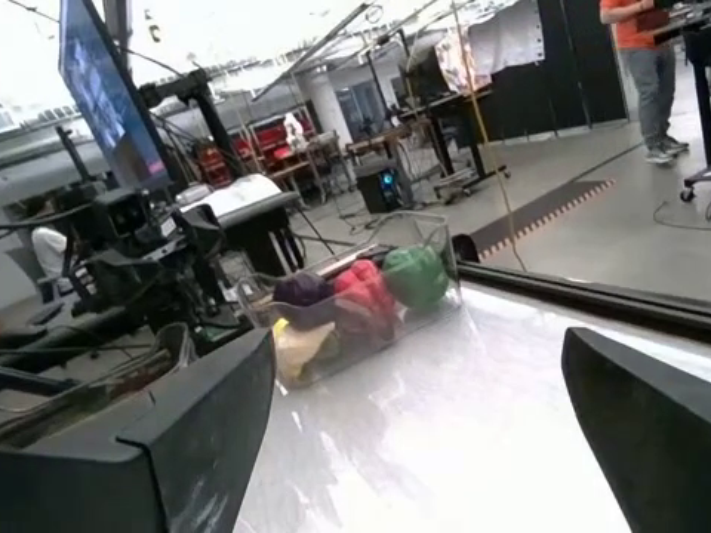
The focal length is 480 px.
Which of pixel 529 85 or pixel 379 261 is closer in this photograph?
pixel 379 261

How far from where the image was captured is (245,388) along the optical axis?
0.088 metres

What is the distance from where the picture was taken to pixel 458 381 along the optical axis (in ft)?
1.417

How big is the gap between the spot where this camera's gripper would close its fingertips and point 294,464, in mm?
332

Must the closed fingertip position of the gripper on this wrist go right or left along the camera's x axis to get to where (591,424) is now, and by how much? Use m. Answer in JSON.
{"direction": "right", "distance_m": 0.033}

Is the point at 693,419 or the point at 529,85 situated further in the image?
the point at 529,85

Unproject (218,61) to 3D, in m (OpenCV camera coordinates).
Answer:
(-1.457, -2.185, 5.150)

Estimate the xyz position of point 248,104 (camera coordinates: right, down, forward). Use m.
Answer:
(-1.192, -1.804, 5.380)

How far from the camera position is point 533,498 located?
11.19 inches

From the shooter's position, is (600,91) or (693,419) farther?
(600,91)

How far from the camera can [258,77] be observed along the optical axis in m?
5.331

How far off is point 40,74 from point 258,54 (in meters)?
2.138

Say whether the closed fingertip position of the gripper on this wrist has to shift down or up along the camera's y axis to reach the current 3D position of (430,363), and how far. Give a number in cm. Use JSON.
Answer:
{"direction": "down", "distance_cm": 7.8}

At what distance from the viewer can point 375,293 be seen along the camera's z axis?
1.805 ft

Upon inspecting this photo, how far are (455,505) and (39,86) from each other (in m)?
5.848

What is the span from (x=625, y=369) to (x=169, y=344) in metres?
0.740

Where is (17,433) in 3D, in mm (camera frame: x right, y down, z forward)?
(-470, 232, 675)

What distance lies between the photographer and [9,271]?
4.685 metres

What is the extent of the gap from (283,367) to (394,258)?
0.614 feet

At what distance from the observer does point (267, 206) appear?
1358 millimetres

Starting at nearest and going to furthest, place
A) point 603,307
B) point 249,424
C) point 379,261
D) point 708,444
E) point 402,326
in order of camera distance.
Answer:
1. point 708,444
2. point 249,424
3. point 603,307
4. point 402,326
5. point 379,261

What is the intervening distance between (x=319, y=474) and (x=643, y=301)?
315 millimetres

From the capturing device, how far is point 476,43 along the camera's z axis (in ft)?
17.935

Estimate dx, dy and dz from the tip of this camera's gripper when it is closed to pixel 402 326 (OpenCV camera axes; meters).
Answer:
(0.042, 0.053, 0.464)

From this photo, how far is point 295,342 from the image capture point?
1.735ft

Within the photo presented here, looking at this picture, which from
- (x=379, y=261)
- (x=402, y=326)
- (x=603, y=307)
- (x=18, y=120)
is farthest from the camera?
(x=18, y=120)

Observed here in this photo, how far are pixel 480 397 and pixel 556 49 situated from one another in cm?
588.6
